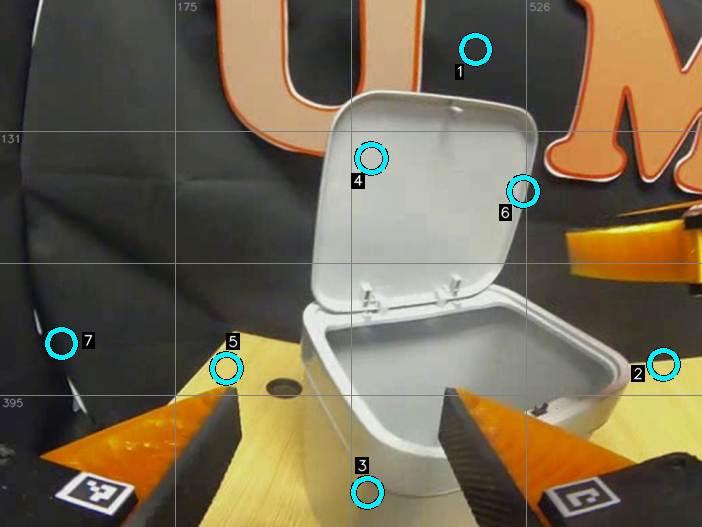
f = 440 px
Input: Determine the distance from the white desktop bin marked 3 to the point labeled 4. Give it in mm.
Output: 278 millimetres.
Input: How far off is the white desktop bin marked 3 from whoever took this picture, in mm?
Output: 252 millimetres.
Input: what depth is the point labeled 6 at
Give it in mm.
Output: 404 millimetres.
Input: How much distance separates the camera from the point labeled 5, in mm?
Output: 741 millimetres.
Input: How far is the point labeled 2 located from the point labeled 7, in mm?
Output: 1205 millimetres.
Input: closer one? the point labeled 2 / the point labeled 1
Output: The point labeled 1.
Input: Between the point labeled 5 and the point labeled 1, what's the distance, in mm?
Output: 700 millimetres.
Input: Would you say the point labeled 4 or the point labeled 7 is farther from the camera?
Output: The point labeled 7.
